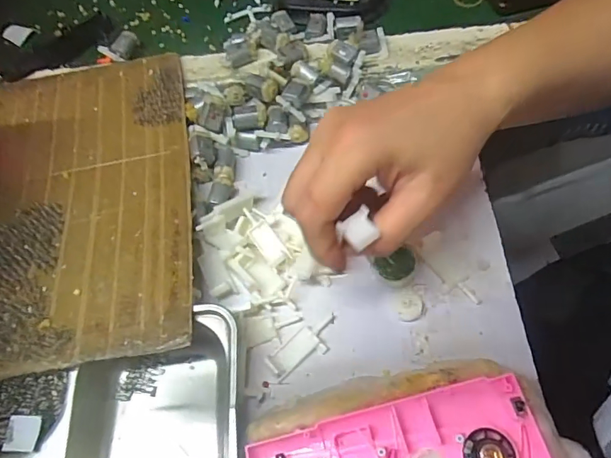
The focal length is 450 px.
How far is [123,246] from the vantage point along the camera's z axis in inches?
12.94

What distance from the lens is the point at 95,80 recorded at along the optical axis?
426 mm

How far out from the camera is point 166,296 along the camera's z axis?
301 mm

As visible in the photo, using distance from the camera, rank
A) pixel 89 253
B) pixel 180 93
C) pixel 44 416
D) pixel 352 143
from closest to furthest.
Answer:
1. pixel 352 143
2. pixel 44 416
3. pixel 89 253
4. pixel 180 93

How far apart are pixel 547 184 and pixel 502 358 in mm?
569

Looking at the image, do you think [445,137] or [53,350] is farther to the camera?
[53,350]

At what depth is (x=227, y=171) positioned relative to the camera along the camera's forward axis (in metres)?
0.378

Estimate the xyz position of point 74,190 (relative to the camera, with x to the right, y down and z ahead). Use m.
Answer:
(-0.188, -0.032, 0.365)

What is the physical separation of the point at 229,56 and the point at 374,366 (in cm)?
30.5

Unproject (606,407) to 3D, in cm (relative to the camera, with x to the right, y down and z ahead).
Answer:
(19.8, 11.7, 29.4)

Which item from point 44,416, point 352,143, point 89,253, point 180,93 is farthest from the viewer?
point 180,93

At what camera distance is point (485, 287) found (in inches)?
13.10

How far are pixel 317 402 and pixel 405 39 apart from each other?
342mm

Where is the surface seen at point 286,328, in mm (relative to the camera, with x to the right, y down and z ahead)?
(-14, 73, 329)

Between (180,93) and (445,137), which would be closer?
(445,137)

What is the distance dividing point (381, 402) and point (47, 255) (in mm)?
258

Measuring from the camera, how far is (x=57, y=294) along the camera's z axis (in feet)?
1.016

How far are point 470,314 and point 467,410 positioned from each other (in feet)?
0.264

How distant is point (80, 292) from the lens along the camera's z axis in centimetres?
30.9

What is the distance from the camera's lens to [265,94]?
0.397 metres

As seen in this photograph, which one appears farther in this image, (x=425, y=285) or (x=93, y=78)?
(x=93, y=78)

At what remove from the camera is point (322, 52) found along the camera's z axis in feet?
1.427

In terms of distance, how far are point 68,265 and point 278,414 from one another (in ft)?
0.602
